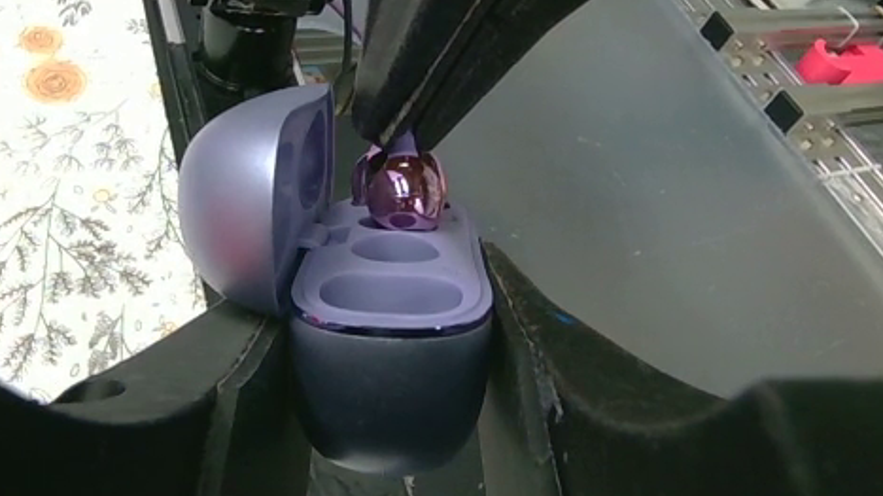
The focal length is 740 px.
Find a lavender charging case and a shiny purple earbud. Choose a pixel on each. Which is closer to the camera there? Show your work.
Lavender charging case: at (424, 292), depth ≈ 10.1 cm
Shiny purple earbud: at (399, 182), depth ≈ 12.4 cm
Comparison: 10.1 < 12.4
Closer to the camera: lavender charging case
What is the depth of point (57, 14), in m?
0.51
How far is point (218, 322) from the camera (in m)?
0.10
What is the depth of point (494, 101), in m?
0.58
